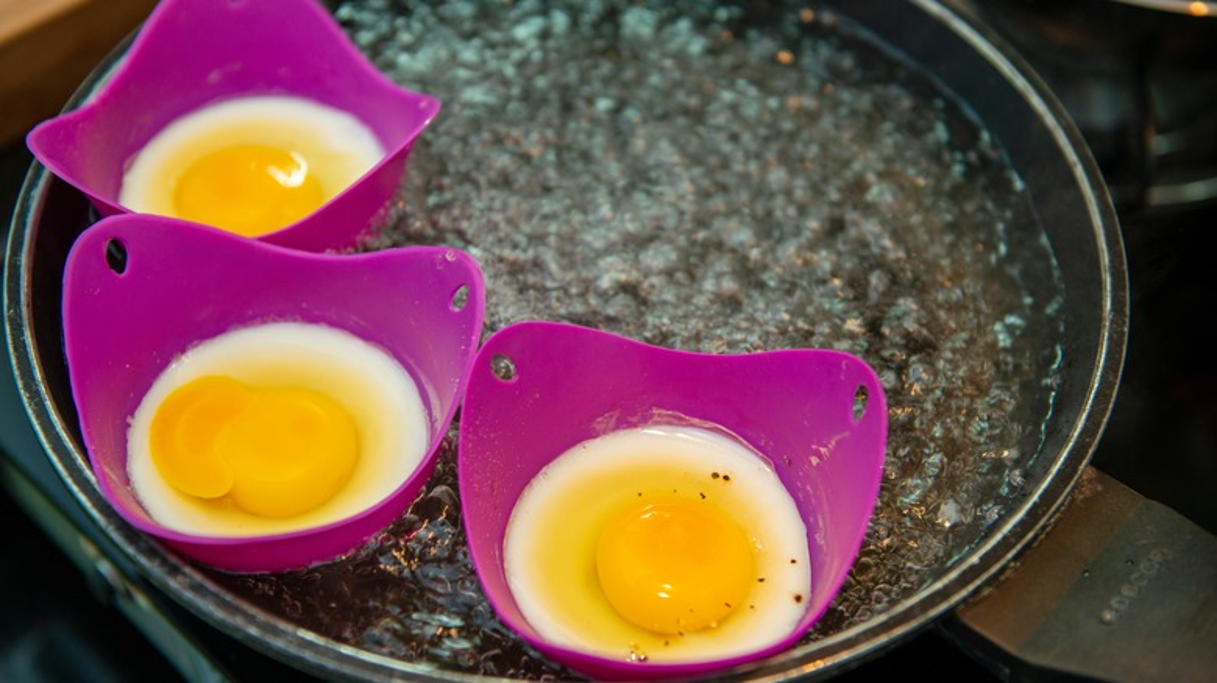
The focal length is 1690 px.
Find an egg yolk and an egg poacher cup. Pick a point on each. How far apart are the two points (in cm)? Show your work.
Egg yolk: pixel (253, 445), depth ≈ 36.4 cm
Egg poacher cup: pixel (244, 289), depth ≈ 39.0 cm
Gap in the image plane ≈ 3.5 cm
Depth gap = 39.0 − 36.4 = 2.6 cm
Total distance = √(gap in the image plane² + depth gap²) = √(3.5² + 2.6²) = 4.4 cm
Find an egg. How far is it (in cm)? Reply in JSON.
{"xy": [659, 548], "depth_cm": 35.6}
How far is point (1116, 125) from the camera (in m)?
0.483
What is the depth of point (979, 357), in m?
0.408
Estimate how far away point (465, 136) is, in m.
0.451
